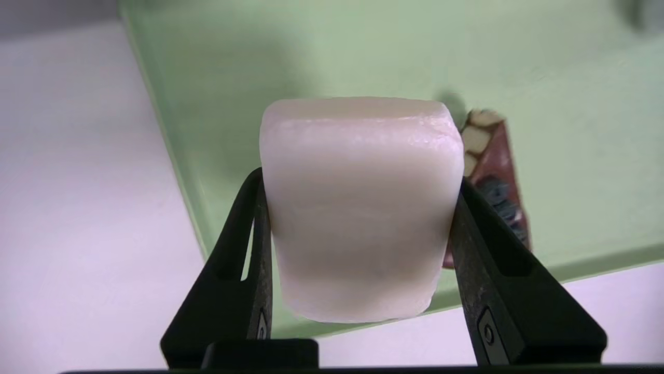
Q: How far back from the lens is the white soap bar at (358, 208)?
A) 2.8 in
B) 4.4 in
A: B)
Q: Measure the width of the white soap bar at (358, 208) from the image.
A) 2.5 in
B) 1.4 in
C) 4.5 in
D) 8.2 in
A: A)
